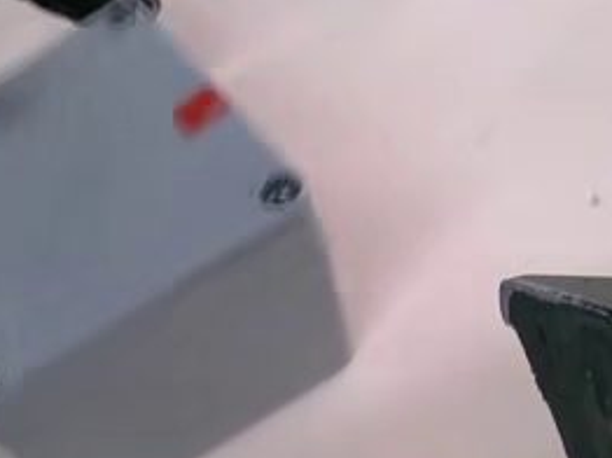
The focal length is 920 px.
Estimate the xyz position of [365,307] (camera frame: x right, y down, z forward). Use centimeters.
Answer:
(1.3, 1.8, 20.4)

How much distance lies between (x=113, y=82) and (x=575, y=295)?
0.119 metres

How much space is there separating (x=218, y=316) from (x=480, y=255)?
72mm

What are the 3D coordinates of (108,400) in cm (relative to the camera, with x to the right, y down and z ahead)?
(-3.6, 3.1, 16.2)

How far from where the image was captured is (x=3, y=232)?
0.539 ft

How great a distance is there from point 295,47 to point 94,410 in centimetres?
12.6

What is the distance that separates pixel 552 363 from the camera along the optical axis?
3.76 inches

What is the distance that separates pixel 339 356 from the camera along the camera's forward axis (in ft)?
0.625

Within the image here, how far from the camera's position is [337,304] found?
179 millimetres

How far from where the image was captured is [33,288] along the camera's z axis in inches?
6.12

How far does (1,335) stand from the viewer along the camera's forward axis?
15.1 cm

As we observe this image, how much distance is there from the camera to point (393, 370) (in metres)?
0.195

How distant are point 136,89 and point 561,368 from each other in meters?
0.113

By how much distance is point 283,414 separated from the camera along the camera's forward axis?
0.189m

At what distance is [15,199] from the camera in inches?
6.64

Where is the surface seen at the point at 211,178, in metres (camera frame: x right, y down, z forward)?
(-0.017, -0.009, 0.163)

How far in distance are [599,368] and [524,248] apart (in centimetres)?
12.7

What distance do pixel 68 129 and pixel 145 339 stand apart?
4.8 centimetres
